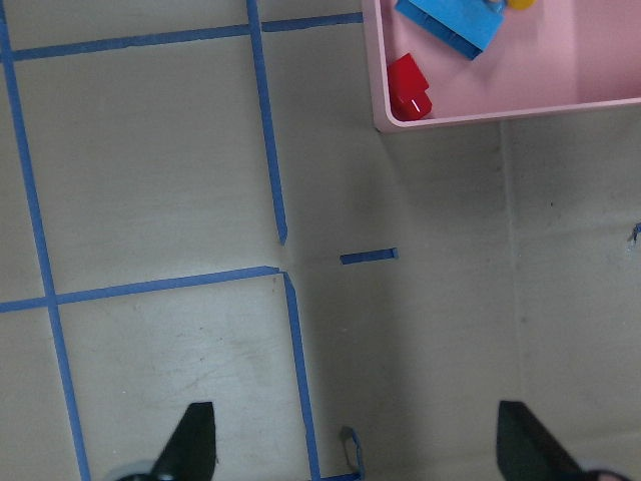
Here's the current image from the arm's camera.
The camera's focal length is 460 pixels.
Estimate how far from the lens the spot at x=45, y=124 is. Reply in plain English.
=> Looks like 45 cm.
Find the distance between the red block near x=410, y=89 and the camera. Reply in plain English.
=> Estimated at 44 cm.
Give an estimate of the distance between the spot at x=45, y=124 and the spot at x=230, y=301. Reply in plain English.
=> The distance is about 25 cm.
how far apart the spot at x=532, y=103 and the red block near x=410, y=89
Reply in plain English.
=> It comes to 14 cm.
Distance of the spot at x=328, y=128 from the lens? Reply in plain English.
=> Its depth is about 47 cm.
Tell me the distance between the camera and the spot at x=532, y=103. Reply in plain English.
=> Approximately 48 cm.
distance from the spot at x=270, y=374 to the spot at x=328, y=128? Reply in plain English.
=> Roughly 26 cm.
